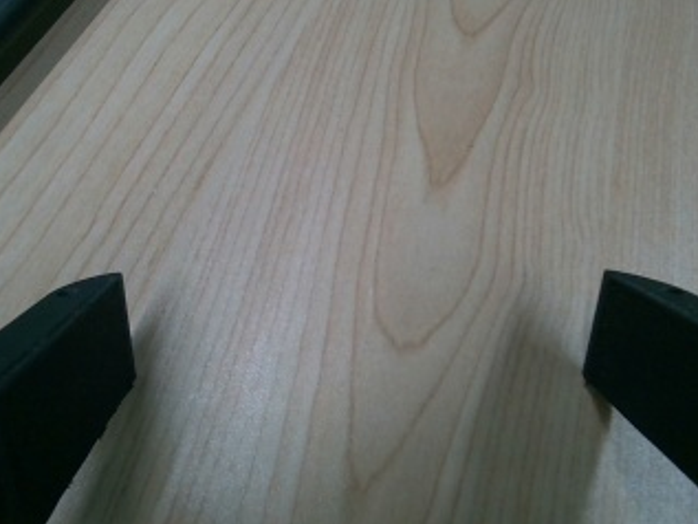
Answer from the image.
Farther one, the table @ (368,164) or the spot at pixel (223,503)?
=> the table @ (368,164)
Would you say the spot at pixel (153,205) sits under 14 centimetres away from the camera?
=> yes
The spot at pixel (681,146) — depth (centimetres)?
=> 12.6 centimetres
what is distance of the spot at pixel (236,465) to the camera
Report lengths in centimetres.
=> 8.3 centimetres
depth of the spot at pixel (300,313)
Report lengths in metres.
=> 0.097 metres
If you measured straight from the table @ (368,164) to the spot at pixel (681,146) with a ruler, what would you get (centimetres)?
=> 7.9 centimetres
